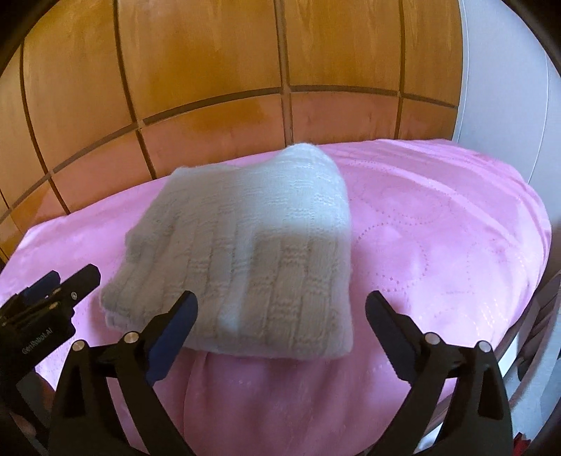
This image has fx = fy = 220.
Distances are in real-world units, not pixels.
* **range pixel [302, 80] to pixel [256, 146]:** 226 millimetres
* **est. distance pixel [443, 255] to pixel [440, 311]:** 91 millimetres
* **deeper object, pixel [440, 311] vs pixel [295, 88]:** pixel [295, 88]
* **distance pixel [295, 88] to pixel [188, 381]:** 621 millimetres
* **pixel [188, 381] z distance from camera:** 159 millimetres
